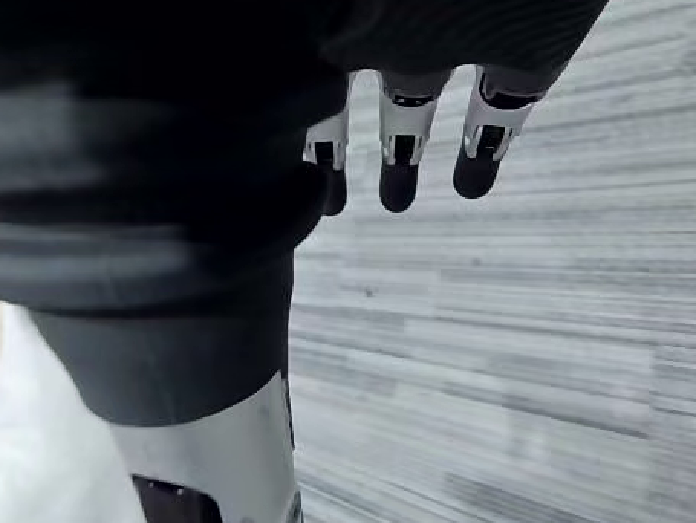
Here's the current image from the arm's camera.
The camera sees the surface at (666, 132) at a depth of 53.7 centimeters.
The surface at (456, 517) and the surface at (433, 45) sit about 59.4 centimeters from each other.
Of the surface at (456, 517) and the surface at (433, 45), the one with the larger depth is the surface at (456, 517).
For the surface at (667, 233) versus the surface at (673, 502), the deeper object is the surface at (667, 233).
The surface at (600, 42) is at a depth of 61.1 centimeters.
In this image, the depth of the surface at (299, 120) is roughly 5.8 centimeters.
